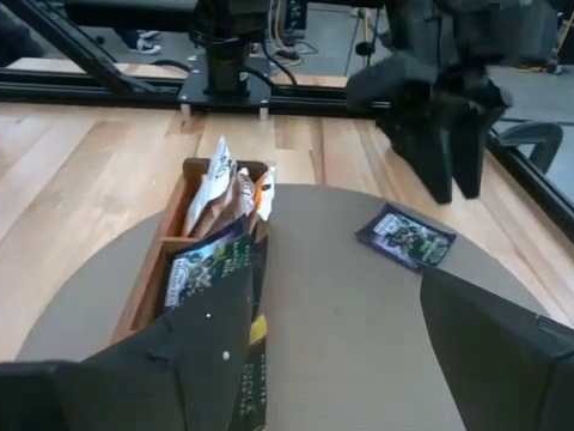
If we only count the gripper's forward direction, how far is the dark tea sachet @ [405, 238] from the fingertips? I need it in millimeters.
About 237 millimeters.
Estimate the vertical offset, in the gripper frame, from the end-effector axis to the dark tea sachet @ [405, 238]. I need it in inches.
Move the gripper 3.5 inches down.
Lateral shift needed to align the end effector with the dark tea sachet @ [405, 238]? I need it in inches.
It comes to 3.3 inches to the right.
